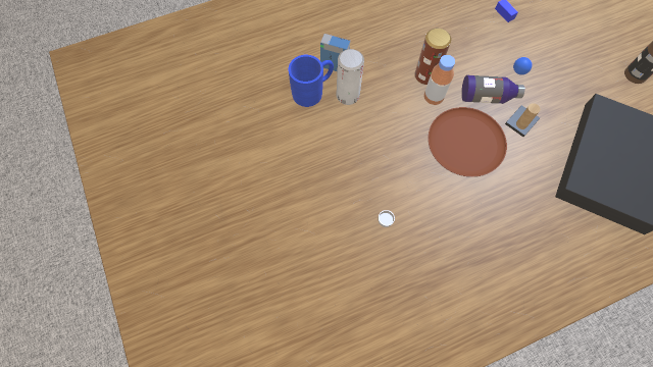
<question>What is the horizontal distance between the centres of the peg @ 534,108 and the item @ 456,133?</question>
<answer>approximately 5.2 in</answer>
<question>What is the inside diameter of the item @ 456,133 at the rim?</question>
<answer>approximately 6.4 in</answer>
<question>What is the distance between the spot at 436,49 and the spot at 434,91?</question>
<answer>approximately 3.6 in</answer>
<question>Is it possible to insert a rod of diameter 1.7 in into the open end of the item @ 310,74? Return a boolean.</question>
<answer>true</answer>
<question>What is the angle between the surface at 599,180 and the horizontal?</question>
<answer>approximately 0 deg</answer>
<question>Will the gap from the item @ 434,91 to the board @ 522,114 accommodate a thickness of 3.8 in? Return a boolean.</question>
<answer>true</answer>
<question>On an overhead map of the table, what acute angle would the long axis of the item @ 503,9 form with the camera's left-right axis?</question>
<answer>approximately 59 deg</answer>
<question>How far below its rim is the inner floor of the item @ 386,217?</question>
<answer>approximately 0.4 in</answer>
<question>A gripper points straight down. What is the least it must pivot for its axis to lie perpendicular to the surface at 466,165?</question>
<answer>approximately 1 deg</answer>
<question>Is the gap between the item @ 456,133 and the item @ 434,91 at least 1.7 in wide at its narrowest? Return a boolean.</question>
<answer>false</answer>
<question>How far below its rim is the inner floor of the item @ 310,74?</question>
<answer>approximately 3.4 in</answer>
